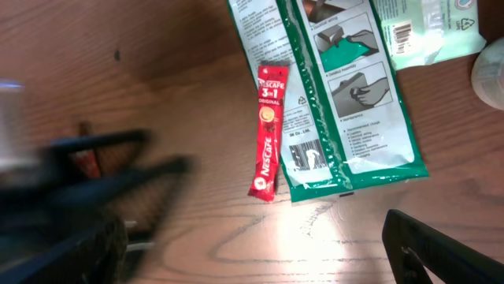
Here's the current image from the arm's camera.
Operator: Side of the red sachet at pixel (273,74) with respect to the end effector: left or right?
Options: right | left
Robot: right
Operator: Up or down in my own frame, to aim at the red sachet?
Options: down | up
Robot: up
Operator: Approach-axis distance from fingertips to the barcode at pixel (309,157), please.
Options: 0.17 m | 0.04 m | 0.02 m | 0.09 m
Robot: 0.17 m
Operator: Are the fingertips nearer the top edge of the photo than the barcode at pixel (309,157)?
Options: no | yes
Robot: no
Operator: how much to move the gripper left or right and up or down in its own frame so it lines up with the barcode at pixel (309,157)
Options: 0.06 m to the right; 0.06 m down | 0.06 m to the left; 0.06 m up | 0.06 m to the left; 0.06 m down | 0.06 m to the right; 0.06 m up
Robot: 0.06 m to the right; 0.06 m down
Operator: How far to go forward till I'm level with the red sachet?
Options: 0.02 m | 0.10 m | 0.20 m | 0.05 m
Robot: 0.20 m
